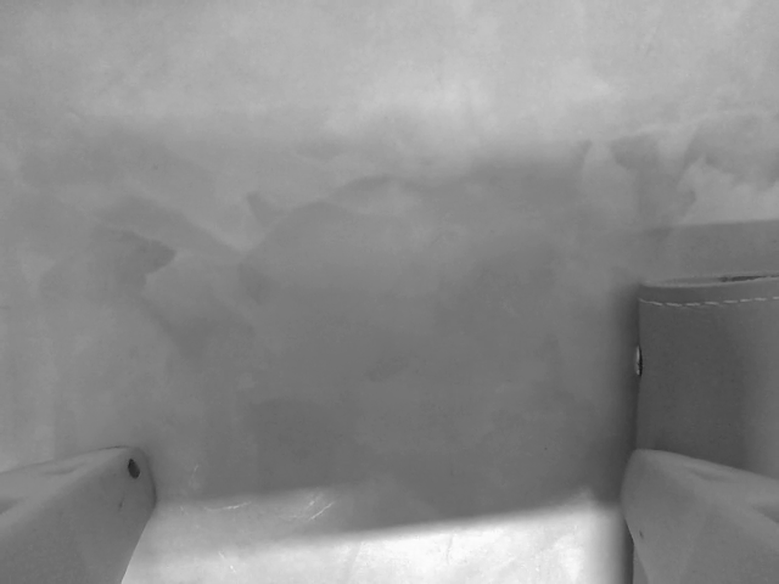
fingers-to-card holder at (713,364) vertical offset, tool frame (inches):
0.9 up
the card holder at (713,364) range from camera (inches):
3.3
